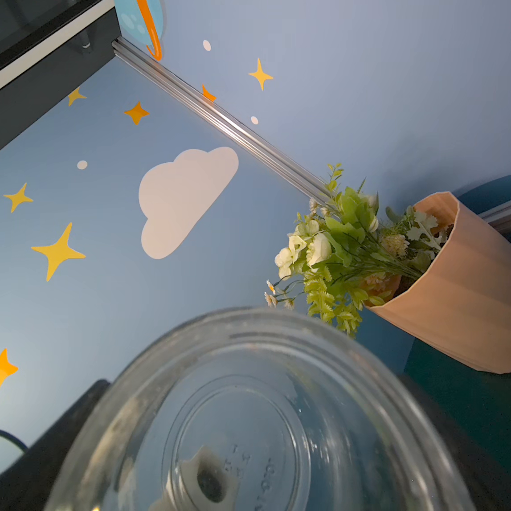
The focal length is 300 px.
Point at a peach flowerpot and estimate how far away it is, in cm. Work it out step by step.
Location: (481, 307)
Edges: (439, 350), (504, 238)
Span in the image = sqrt((504 - 439)^2 + (350 - 238)^2) = 129 px
Physical span: about 15.8 cm
Distance from the camera = focal length * physical span / span in the image = 300 * 15.8 / 129 = 36.7 cm
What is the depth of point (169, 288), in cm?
60.0
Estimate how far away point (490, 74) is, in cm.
37.6
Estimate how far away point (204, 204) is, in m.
0.67
